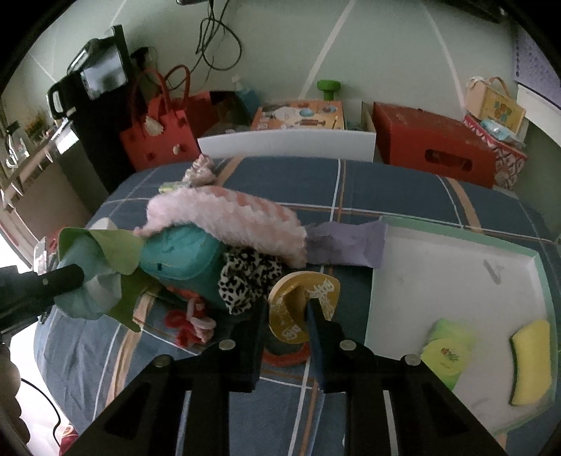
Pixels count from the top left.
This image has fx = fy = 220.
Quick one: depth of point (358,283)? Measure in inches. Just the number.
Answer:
8.2
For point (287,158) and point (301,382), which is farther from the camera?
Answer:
point (287,158)
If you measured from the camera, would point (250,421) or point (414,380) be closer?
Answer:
point (414,380)
